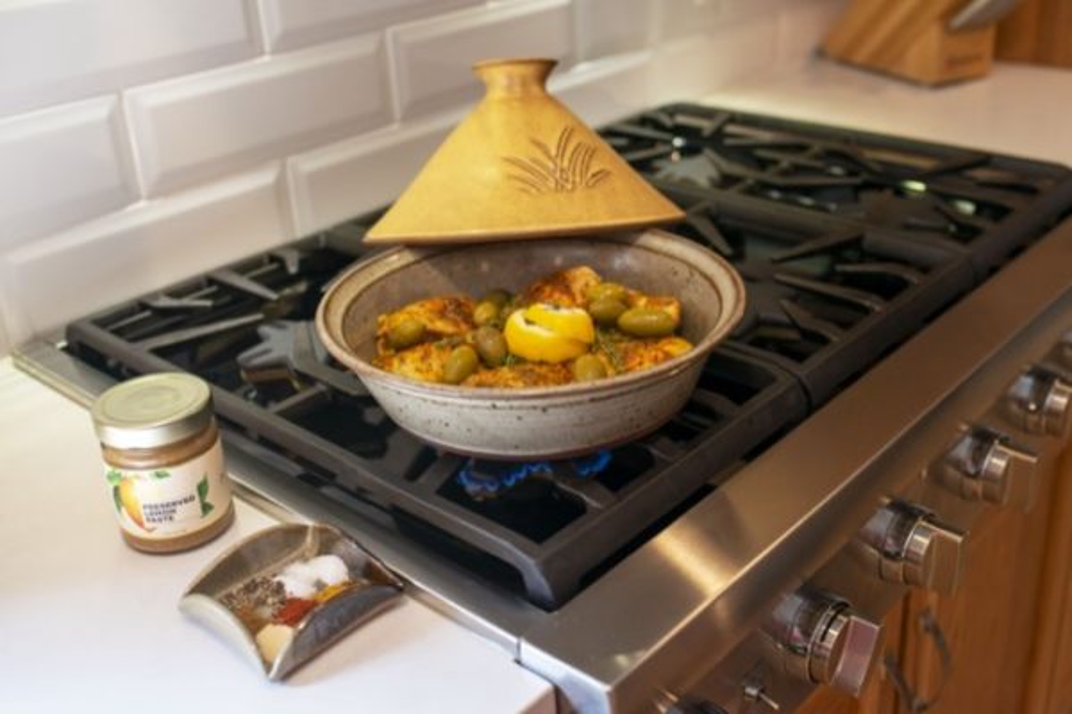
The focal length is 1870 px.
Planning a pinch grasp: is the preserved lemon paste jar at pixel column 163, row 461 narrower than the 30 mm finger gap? No
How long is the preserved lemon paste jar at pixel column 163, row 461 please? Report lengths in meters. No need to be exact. Around 0.10 m long.
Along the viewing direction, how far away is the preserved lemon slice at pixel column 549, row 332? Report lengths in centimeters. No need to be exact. That's 118 cm.
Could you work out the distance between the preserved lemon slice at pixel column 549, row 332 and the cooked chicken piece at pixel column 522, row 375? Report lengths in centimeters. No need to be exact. approx 4 cm
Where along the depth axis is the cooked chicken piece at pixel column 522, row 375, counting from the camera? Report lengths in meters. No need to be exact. Around 1.16 m.
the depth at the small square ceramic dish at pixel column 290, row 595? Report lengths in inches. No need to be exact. It's about 42 in away.
